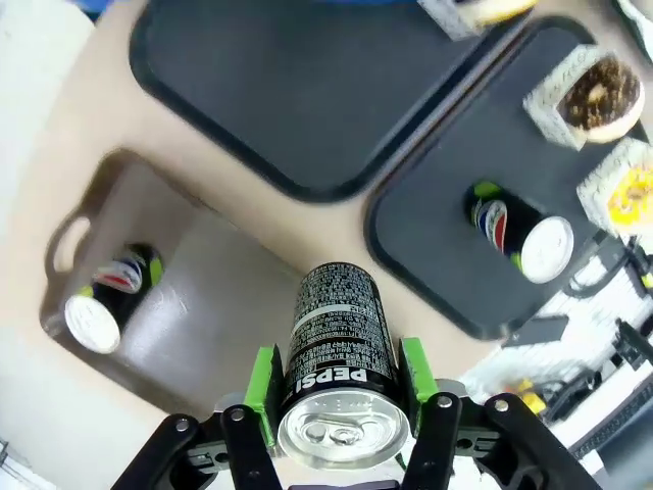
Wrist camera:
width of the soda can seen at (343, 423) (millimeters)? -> Roughly 43 millimeters.
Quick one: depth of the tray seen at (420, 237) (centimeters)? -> Roughly 36.0 centimeters.
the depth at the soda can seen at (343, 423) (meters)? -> Roughly 0.117 meters.
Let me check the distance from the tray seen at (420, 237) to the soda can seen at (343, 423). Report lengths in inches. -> Roughly 10.5 inches.
